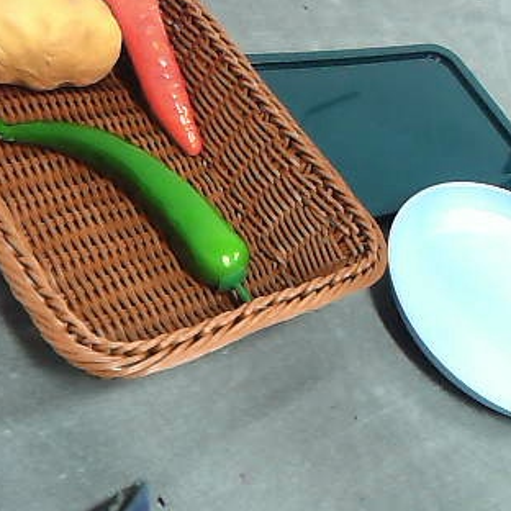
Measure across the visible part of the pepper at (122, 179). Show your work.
Actual size ~ 14.3 cm
Opposite edges: (39, 121), (248, 268)
Size in pixels = sqrt((248 - 39)**2 + (268 - 121)**2) = 256 px
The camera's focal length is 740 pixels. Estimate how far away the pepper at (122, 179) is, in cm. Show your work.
Depth = focal length * actual size / size in pixels = 740 * 14.3 / 256 = 41.3 cm
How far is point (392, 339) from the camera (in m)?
0.47
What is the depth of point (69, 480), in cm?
34.4
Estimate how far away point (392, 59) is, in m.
0.63
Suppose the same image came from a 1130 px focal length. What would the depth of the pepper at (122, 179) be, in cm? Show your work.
Depth = focal length * actual size / size in pixels = 1130 * 14.3 / 256 = 63.1 cm
